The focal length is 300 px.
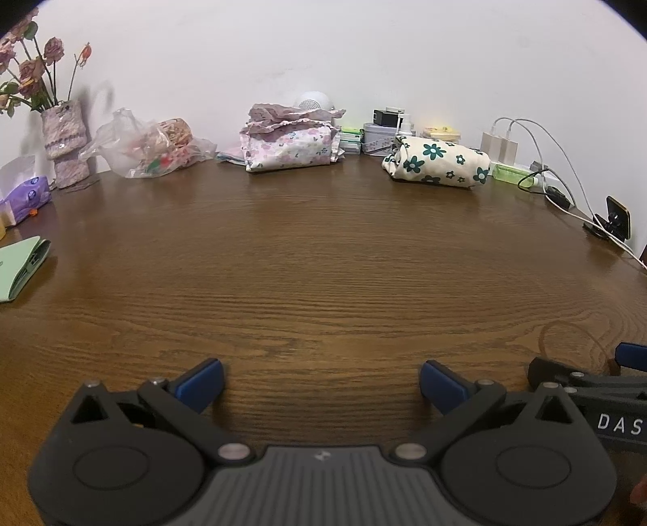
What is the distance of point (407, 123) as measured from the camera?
19.59 inches

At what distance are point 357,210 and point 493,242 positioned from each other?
0.157m

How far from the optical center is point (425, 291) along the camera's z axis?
0.216m

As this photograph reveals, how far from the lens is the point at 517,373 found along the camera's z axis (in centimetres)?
15.4

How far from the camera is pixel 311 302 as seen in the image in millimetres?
204

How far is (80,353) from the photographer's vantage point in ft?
0.512

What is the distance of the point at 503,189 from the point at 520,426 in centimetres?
53.4

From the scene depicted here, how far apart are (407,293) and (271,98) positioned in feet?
1.875

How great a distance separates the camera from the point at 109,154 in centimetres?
44.3

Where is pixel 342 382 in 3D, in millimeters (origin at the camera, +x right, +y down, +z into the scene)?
(9, 47, 155)

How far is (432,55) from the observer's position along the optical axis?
0.465 meters

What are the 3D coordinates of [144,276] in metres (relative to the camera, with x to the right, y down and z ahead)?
(-0.155, -0.015, 0.227)

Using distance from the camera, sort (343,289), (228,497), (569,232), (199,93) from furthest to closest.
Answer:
1. (199,93)
2. (569,232)
3. (343,289)
4. (228,497)

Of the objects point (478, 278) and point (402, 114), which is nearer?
point (478, 278)

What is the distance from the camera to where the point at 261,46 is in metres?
0.472

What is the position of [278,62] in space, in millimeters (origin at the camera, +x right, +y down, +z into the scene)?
(-99, -492, 498)

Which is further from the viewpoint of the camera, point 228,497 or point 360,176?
point 360,176

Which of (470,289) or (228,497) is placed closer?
(228,497)

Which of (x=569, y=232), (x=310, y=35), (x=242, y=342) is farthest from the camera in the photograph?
(x=310, y=35)

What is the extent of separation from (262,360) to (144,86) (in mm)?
758

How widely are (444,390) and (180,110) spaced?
2.485ft

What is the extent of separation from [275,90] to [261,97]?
0.114 feet

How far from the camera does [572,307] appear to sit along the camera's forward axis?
20.3cm
